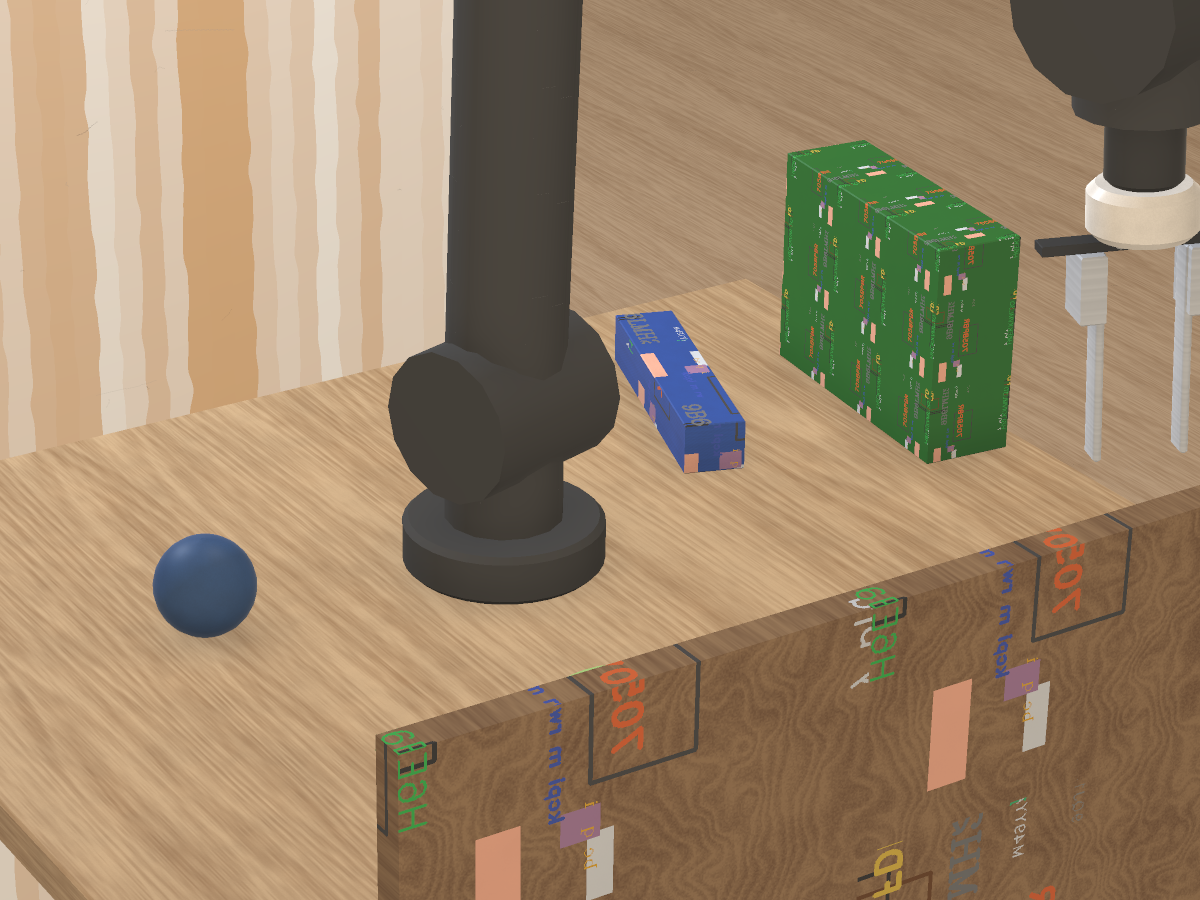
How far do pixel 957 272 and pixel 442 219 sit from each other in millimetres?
703

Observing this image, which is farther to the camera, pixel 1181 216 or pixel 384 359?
pixel 384 359

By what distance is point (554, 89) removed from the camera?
216.1 centimetres

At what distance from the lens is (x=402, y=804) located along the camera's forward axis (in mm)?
1569

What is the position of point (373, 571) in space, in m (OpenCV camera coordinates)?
(-0.151, 0.081, 2.327)

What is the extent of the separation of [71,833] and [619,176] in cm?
303.5

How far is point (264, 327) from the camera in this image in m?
2.954

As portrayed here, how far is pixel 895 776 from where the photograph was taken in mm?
1741

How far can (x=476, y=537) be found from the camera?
2298 mm

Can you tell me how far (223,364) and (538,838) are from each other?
54.24 inches

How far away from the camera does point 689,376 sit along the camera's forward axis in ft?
8.296

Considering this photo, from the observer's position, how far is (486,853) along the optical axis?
160.8 cm

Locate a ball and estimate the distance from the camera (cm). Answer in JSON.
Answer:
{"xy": [204, 585], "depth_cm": 220.1}

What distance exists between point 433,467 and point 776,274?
95.30 inches

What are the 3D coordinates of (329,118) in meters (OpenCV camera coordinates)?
(-0.226, -0.277, 2.911)

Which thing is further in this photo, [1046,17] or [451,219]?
[451,219]

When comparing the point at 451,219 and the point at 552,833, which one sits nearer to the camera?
the point at 552,833

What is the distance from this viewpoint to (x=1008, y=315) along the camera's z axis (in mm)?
2468
